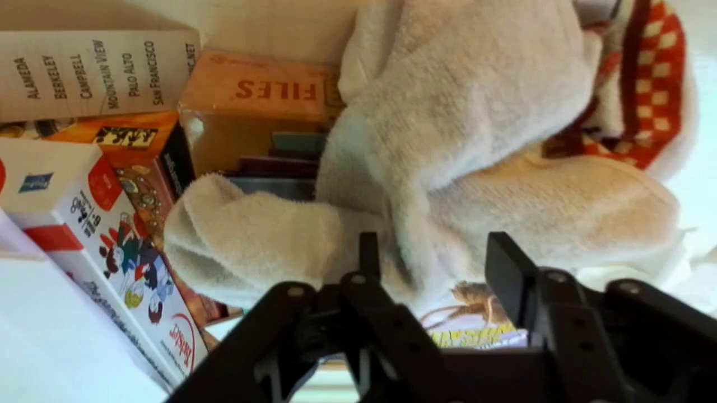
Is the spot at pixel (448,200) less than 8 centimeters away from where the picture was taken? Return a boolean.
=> False
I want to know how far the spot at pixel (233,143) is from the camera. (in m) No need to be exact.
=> It's about 0.21 meters away.
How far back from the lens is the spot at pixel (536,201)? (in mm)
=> It's about 171 millimeters away.
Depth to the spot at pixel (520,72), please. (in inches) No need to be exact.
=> It's roughly 6 inches from the lens.
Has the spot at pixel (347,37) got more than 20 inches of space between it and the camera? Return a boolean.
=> False
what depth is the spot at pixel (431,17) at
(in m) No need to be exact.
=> Looks like 0.17 meters.
